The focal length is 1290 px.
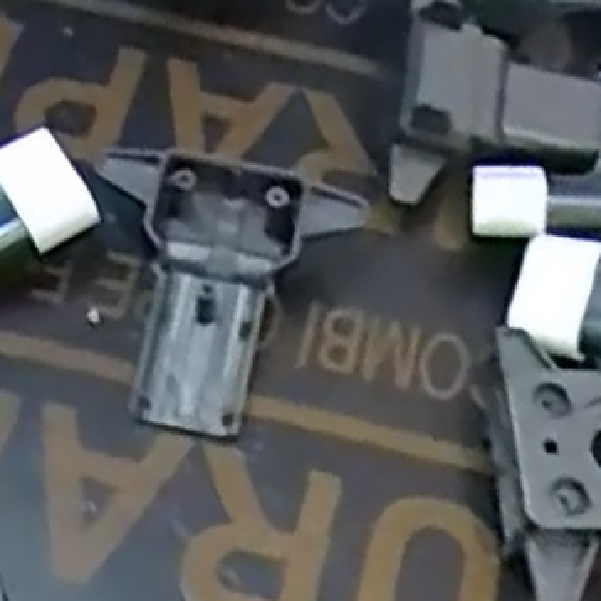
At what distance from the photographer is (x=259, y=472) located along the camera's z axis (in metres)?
0.267

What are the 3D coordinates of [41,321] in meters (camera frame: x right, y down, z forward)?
(-0.057, 0.005, 0.280)

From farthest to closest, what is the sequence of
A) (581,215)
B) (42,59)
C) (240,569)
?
(42,59), (581,215), (240,569)

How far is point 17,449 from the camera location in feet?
0.866

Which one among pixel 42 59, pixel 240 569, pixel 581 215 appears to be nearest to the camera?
pixel 240 569

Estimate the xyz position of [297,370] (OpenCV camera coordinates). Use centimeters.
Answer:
(-0.1, 1.5, 27.9)

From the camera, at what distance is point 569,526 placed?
24.5 cm

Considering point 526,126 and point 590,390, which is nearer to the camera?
point 590,390

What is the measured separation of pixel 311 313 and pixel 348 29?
0.283ft

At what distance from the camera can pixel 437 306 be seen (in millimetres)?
307

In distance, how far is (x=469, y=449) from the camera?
0.275 m

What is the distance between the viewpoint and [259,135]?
1.024ft

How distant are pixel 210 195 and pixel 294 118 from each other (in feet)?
0.133

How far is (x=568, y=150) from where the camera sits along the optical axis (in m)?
0.304

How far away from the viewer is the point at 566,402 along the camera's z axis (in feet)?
0.841

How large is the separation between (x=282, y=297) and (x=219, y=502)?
49 millimetres

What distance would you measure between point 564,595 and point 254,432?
0.232 feet

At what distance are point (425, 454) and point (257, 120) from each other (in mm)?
94

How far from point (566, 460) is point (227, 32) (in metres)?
0.139

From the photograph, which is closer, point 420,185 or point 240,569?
point 240,569

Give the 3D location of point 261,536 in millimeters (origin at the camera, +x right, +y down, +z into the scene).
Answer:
(-8, 48, 260)

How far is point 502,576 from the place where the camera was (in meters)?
0.260

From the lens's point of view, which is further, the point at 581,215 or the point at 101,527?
the point at 581,215
